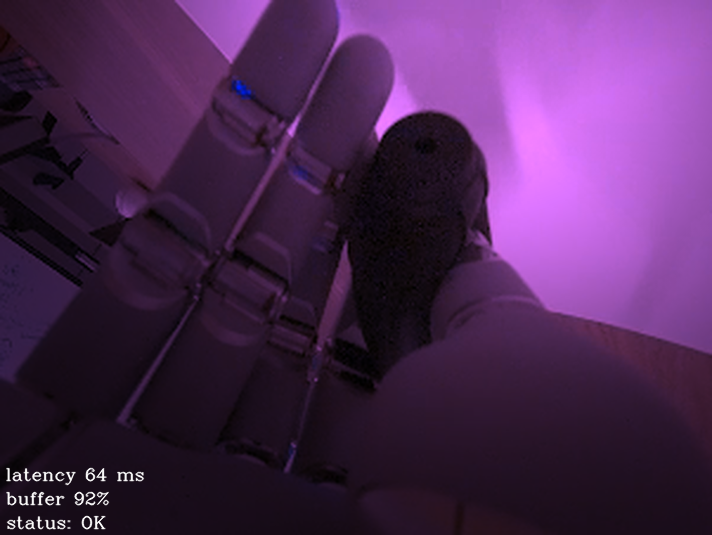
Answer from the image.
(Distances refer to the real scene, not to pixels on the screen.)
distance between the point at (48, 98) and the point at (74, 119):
50 mm.
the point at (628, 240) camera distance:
161 mm.
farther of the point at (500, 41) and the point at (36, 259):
The point at (36, 259).
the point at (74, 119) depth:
1007 mm.
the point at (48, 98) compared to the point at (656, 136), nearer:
The point at (656, 136).
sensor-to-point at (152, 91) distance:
318 mm.
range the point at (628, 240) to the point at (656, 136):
40 mm.
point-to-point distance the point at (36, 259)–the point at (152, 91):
1786 mm.
